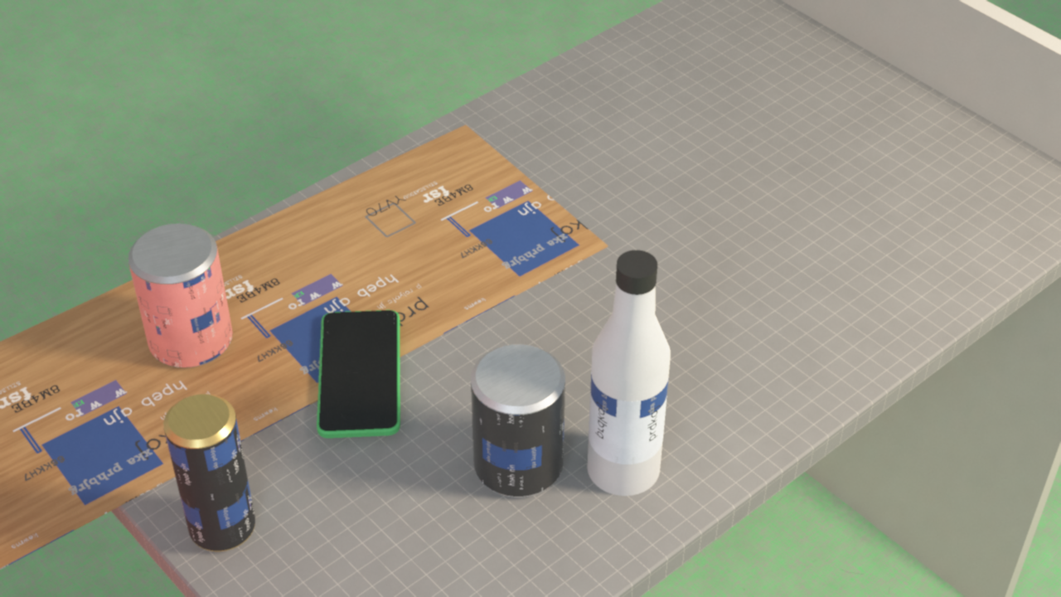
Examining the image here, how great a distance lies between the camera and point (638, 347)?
1.202m

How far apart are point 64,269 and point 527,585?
1480mm

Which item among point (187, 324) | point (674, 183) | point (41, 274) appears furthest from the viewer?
point (41, 274)

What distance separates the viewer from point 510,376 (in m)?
1.255

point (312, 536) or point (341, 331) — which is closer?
point (312, 536)

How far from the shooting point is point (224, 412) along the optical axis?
1.195 m

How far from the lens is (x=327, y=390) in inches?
54.27

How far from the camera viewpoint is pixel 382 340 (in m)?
1.421

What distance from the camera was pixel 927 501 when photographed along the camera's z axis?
2.043 metres

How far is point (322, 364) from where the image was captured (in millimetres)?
1401

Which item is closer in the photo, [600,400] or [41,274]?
[600,400]

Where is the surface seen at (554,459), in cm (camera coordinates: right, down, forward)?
(2.0, 12.9, 129.3)

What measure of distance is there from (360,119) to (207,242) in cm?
144.0

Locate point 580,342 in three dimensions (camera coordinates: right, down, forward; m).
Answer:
(0.045, 0.039, 1.433)

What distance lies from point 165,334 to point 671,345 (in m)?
0.441

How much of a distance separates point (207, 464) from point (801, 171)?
70.0 centimetres

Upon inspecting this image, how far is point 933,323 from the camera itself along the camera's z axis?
1.451m
